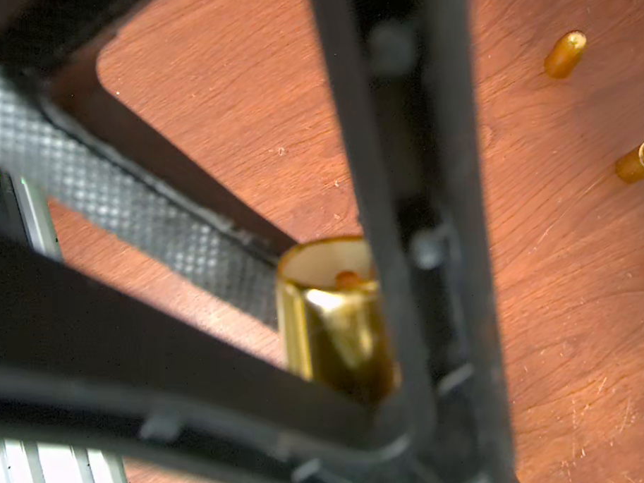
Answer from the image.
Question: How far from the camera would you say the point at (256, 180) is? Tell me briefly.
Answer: About 335 mm from the camera.

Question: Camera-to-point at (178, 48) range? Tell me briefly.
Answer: Roughly 353 mm from the viewpoint.

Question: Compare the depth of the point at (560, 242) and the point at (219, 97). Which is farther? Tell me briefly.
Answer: The point at (219, 97) lies farther out.

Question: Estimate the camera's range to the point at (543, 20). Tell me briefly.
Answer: It's about 307 mm away.

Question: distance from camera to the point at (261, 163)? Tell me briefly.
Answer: Depth: 335 mm.

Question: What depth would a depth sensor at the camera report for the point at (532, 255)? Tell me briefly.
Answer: Looks like 299 mm.

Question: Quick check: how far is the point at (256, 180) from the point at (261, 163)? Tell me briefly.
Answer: Roughly 12 mm.

